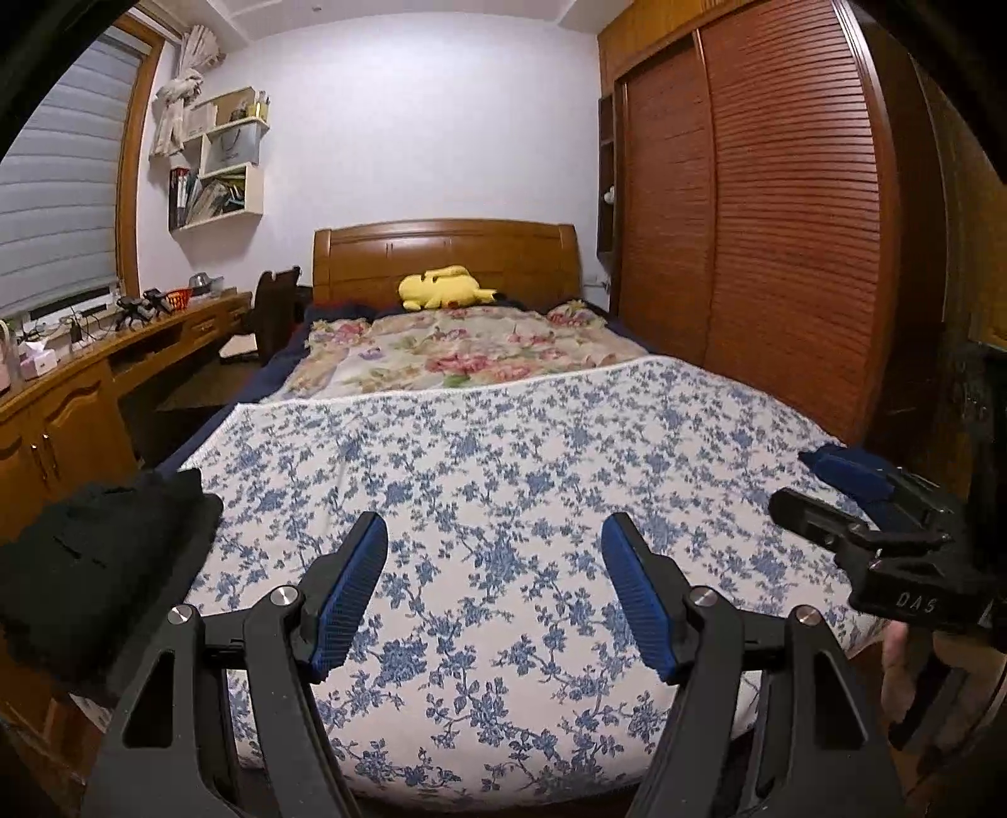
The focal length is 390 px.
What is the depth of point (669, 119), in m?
1.09
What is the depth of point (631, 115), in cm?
134.8
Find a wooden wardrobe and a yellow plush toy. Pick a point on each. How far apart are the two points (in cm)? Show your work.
Wooden wardrobe: at (771, 206), depth ≈ 78.1 cm
Yellow plush toy: at (438, 288), depth ≈ 179.4 cm
Gap in the image plane ≈ 107.9 cm
Depth gap = 179.4 - 78.1 = 101.3 cm
Distance = √(gap in the image plane² + depth gap²) = √(107.9² + 101.3²) = 148.0 cm
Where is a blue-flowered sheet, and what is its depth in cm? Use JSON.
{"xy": [495, 680], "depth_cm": 29.9}
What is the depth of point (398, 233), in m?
1.85
